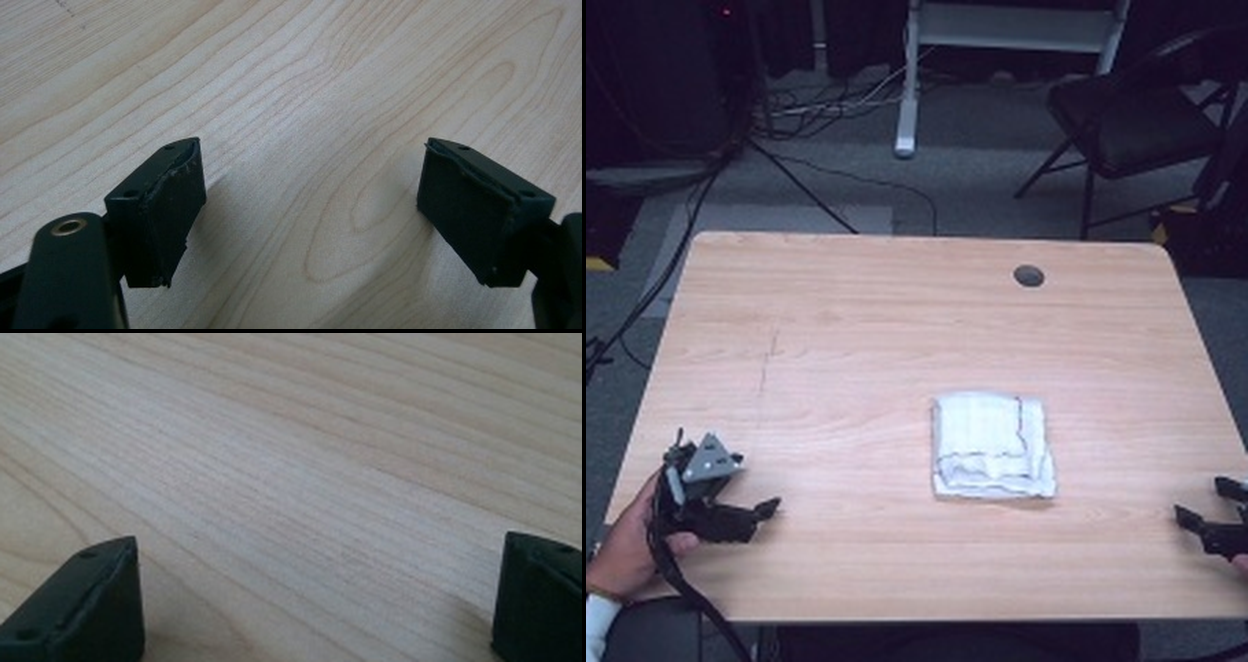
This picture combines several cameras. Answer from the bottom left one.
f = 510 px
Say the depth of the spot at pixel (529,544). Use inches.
3.3 in
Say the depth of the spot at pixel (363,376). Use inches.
5.7 in
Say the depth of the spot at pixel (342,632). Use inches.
4.1 in
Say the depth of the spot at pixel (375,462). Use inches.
5.0 in
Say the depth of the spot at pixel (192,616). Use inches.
4.1 in
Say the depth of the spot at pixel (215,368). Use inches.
5.7 in
